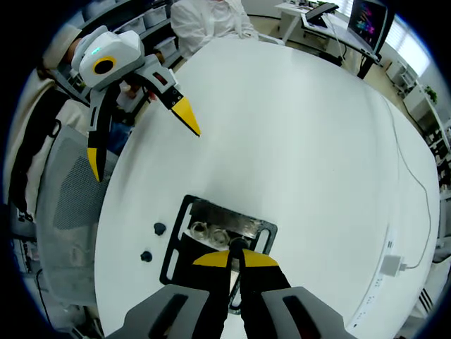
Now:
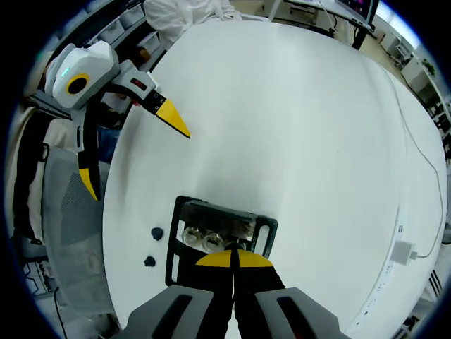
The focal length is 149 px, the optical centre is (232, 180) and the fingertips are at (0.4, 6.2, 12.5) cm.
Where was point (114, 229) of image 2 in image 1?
[113, 220]
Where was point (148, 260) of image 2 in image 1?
[144, 255]
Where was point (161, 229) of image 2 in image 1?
[164, 225]
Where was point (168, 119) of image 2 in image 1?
[183, 115]
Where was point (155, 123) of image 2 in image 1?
[168, 122]
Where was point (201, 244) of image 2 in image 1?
[207, 238]
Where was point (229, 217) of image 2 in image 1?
[235, 215]
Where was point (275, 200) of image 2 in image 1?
[274, 206]
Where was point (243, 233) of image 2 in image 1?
[248, 231]
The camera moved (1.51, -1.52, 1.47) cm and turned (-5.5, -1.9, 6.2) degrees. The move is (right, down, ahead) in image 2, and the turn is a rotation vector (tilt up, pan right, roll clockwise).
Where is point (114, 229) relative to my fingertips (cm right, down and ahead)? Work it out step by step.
In image 1: (113, 220)
Lens distortion: too large to triangulate
Depth by eye ≈ 20.9 cm
Right of the camera ≈ -22.7 cm
Down from the camera ≈ 9.4 cm
Offset = (right, down, depth) − fingertips = (-22.7, 9.4, 20.9) − (0.4, 6.2, 12.5) = (-23.1, 3.2, 8.4) cm
Between the fingers? no
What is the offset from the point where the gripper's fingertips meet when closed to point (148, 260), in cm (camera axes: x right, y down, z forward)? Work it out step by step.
In image 1: (144, 255)
Lens distortion: too large to triangulate
Depth by eye ≈ 18.2 cm
Right of the camera ≈ -13.2 cm
Down from the camera ≈ 12.6 cm
Offset = (right, down, depth) − fingertips = (-13.2, 12.6, 18.2) − (0.4, 6.2, 12.5) = (-13.6, 6.4, 5.7) cm
Between the fingers? no
